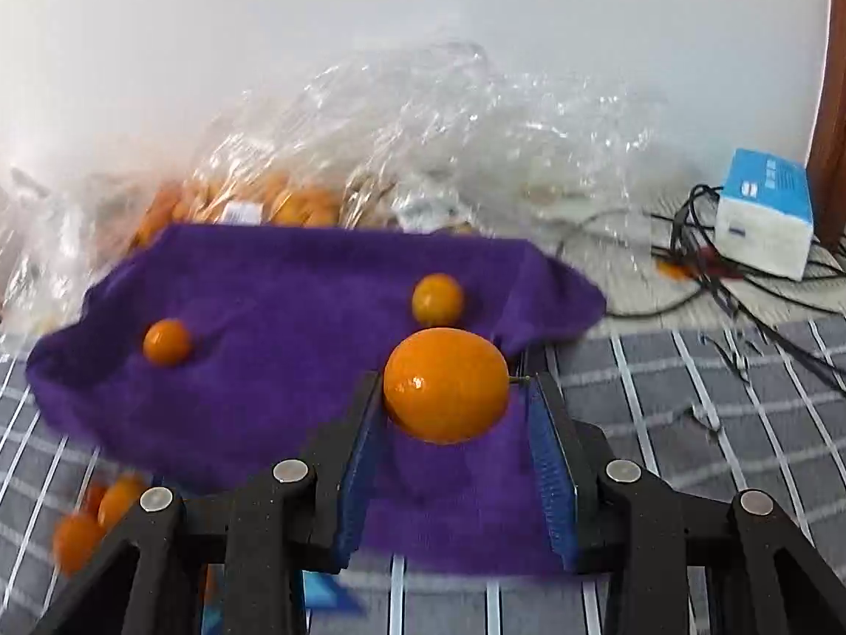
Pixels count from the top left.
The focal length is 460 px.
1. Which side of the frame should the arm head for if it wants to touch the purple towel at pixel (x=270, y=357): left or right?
left
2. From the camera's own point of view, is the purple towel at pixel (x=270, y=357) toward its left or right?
left
